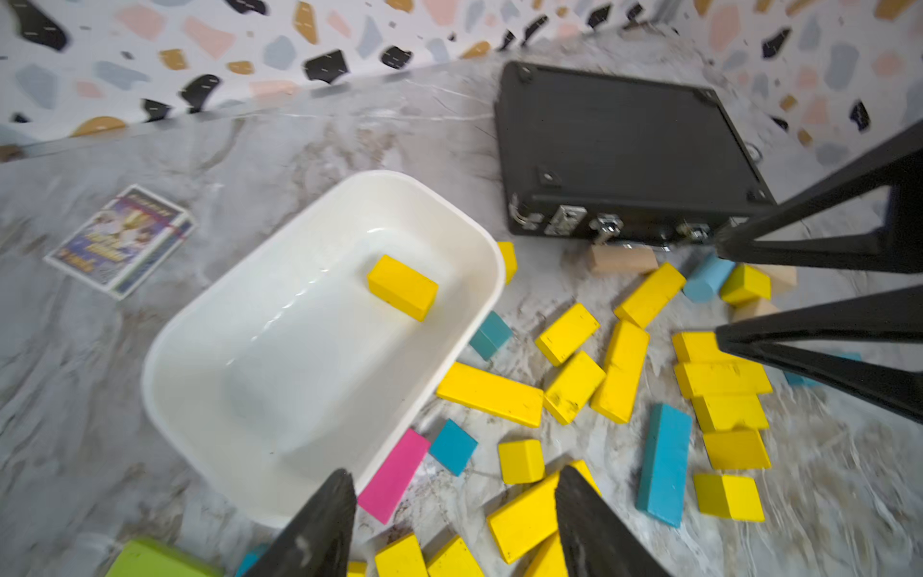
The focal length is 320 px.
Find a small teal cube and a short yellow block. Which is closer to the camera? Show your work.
Small teal cube: at (453, 445), depth ≈ 25.4 cm
Short yellow block: at (665, 281), depth ≈ 35.0 cm
Compare the depths: 25.4 < 35.0
Closer: small teal cube
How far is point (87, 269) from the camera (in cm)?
25.5
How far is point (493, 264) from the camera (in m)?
0.272
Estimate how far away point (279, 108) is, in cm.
37.9
